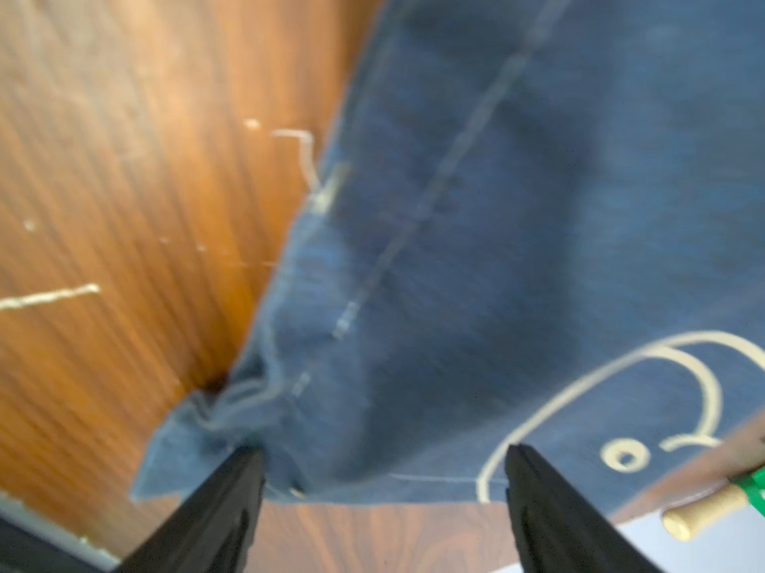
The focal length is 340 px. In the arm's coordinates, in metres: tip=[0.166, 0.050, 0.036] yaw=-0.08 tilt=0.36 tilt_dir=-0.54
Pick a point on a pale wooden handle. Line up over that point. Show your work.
Pale wooden handle: at (693, 516)
Going straight down, the gripper lands at: (358, 401)
Gap right in the image: about 0.303 m
Gap up in the image: about -0.251 m
Image right, in the arm's axes = (cos(yaw), sin(yaw)) = (cos(-0.08), sin(-0.08)) = (0.997, -0.080)
Image up, in the arm's axes = (-sin(yaw), cos(yaw)) = (0.080, 0.997)
Move = gap right * image right + gap up * image up = 0.303 * (0.997, -0.080) + (-0.251) * (0.080, 0.997) = (0.282, -0.274) m
Goal = tip + move = (0.166, 0.050) + (0.282, -0.274) = (0.448, -0.224) m
Distance to move = sqrt(0.282^2 + (-0.274)^2) = 0.393 m
Lined up before the move (within 0.02 m)? 0.393 >= 0.02, so no
